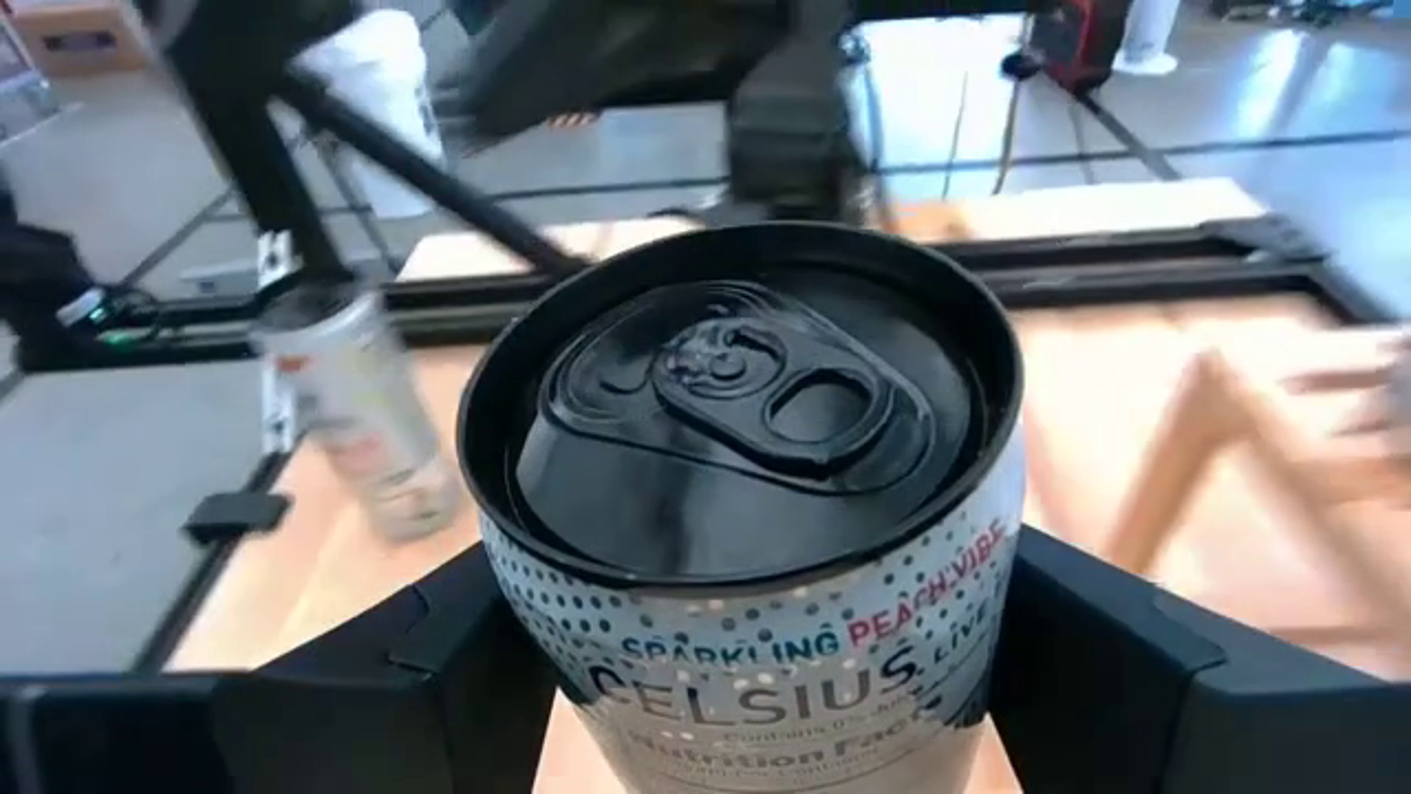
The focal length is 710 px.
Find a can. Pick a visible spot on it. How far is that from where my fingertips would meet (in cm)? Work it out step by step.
Where the fingertips would meet: at (769, 522), depth ≈ 10.9 cm
Can: at (741, 448), depth ≈ 7.2 cm
Ahead = object depth - fingertip depth = 7.2 - 10.9 = -3.7 cm
Right of the fingertips ≈ -0.6 cm
Down from the fingertips ≈ -1.4 cm
Distance = sqrt(ahead^2 + right^2 + down^2) = sqrt((-3.7)^2 + (-0.6)^2 + (-1.4)^2) = 4.0 cm
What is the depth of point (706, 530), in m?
0.067
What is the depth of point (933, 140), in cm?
266.2
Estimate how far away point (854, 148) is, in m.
0.459
